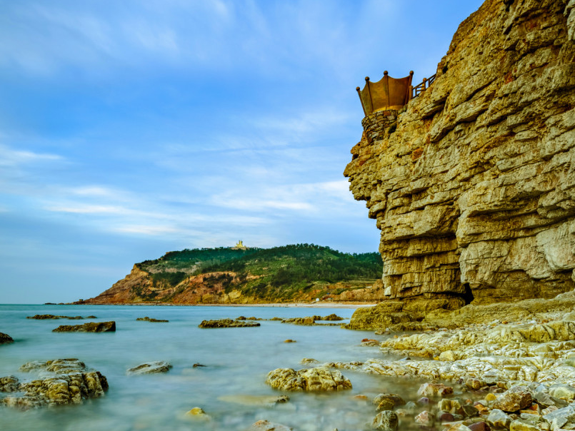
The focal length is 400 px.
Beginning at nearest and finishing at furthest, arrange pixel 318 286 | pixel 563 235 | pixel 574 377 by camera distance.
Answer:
pixel 574 377
pixel 563 235
pixel 318 286

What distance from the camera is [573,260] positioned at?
14.1 m

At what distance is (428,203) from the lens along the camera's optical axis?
1934 centimetres

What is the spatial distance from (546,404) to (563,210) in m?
10.9

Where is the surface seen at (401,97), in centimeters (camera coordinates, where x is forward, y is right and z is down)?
(2393, 620, -654)

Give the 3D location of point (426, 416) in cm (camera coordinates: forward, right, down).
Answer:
(502, 169, 252)

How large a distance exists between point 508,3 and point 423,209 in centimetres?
841

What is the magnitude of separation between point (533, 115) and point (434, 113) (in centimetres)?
550

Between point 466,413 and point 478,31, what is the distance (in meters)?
16.4

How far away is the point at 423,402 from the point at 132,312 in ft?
203

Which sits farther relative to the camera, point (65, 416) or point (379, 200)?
point (379, 200)

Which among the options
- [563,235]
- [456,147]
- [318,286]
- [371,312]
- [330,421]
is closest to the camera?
[330,421]

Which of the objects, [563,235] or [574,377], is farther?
[563,235]

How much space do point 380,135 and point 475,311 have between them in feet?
37.2

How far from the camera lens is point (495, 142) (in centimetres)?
1604

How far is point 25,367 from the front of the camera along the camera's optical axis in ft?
28.4

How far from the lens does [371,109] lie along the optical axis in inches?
962

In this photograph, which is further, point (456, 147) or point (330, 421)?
point (456, 147)

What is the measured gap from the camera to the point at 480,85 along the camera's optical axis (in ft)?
54.2

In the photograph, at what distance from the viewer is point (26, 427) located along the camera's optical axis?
4637mm

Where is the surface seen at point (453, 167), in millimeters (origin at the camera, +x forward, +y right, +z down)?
(17902, 6828, -1932)

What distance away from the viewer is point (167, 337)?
19200 mm

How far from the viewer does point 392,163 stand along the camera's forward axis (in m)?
21.5
